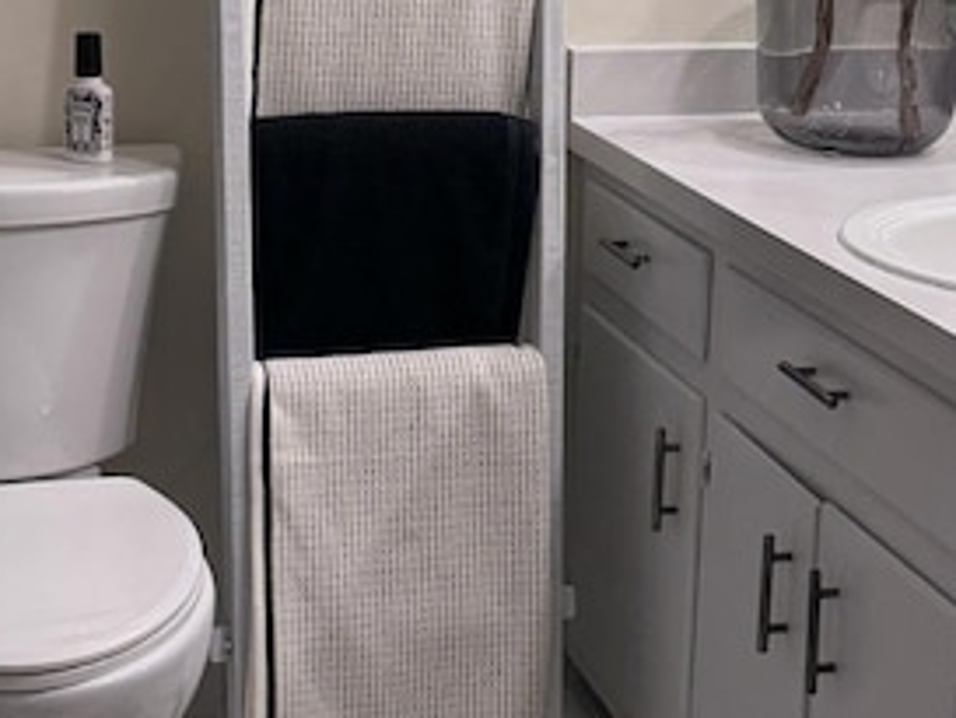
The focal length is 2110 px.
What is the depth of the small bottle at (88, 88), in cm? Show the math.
Edges: (88, 31), (88, 159)
Real span ≈ 15.0 cm
Span in pixels = 159 − 31 = 128 px
Depth = focal length × real span / span in pixels = 2110 × 15.0 / 128 = 247.3 cm
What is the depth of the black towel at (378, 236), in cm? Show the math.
Edges: (253, 233), (533, 233)
Real span ≈ 31.8 cm
Span in pixels = 533 − 253 = 280 px
Depth = focal length × real span / span in pixels = 2110 × 31.8 / 280 = 239.6 cm
